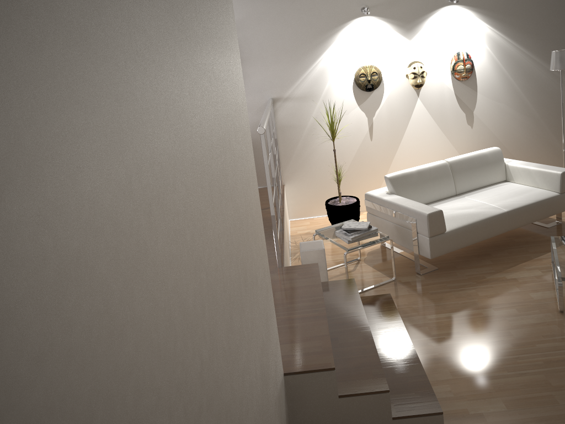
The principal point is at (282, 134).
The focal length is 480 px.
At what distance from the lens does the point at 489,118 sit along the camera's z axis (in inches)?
223

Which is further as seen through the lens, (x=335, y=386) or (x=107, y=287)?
(x=335, y=386)

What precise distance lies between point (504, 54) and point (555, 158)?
141cm

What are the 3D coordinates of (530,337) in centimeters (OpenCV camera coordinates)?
(159, 129, 309)

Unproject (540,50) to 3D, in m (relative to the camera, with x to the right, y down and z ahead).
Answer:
(2.95, -0.96, 5.53)

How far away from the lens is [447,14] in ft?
18.0

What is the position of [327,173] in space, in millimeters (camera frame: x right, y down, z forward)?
(537, 459, 5769)

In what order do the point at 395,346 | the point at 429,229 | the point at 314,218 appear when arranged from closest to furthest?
the point at 395,346, the point at 429,229, the point at 314,218

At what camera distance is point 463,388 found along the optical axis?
2718mm

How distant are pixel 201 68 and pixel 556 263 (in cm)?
339

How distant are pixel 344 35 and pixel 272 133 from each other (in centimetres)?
151

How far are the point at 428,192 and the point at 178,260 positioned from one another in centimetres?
424

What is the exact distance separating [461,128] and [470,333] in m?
2.96

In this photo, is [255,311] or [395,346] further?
[395,346]

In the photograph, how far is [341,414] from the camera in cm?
237

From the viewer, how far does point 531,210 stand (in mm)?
4365

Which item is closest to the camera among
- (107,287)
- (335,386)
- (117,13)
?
(107,287)

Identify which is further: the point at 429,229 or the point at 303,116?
the point at 303,116

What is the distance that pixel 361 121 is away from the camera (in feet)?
18.6

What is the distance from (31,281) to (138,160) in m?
0.27

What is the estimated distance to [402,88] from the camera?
5.61 meters

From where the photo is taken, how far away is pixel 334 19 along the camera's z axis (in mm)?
5486

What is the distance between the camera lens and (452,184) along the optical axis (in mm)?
4767
